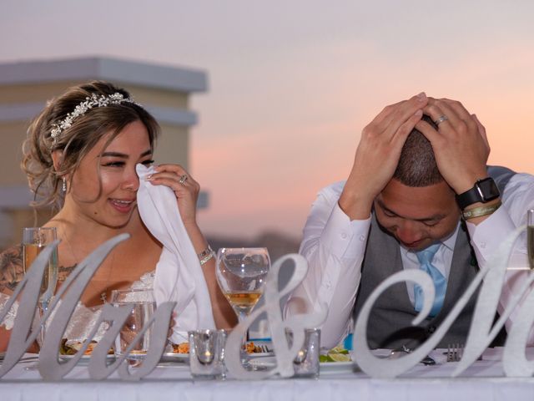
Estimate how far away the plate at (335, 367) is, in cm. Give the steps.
Edge pixels: (320, 369), (355, 368)
Actual size ≈ 5.9 cm
Size in pixels = √((355 − 320)² + (369 − 368)²) = 35 px
Focal length ≈ 1260 px
Depth = focal length × actual size / size in pixels = 1260 × 5.9 / 35 = 212.4 cm
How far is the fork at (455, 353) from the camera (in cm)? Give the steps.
Edge pixels: (455, 343), (455, 361)
Actual size ≈ 3.3 cm
Size in pixels = 361 − 343 = 18 px
Depth = focal length × actual size / size in pixels = 1260 × 3.3 / 18 = 231.0 cm
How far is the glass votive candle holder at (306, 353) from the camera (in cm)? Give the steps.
Edge pixels: (305, 329), (305, 377)
Actual size ≈ 7.6 cm
Size in pixels = 377 − 329 = 48 px
Depth = focal length × actual size / size in pixels = 1260 × 7.6 / 48 = 199.5 cm
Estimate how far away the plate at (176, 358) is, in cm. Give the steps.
Edge pixels: (161, 357), (189, 358)
Actual size ≈ 4.9 cm
Size in pixels = √((189 − 161)² + (358 − 357)²) = 28 px
Depth = focal length × actual size / size in pixels = 1260 × 4.9 / 28 = 220.5 cm
